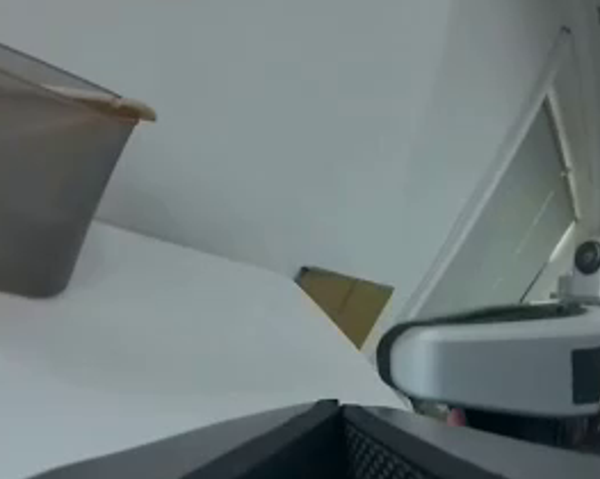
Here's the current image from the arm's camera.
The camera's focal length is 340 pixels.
Taking depth into account, pixel <512, 3> and pixel <190, 258> are 65 in apart.
In this image, the depth of pixel <163, 404> is roughly 14 in.
Between pixel <512, 3> and pixel <236, 67>, the more distant from the lens is pixel <512, 3>.
The depth of pixel <153, 183> is 32 in.
The distance between the camera and pixel <571, 122> comes out to 89 in.
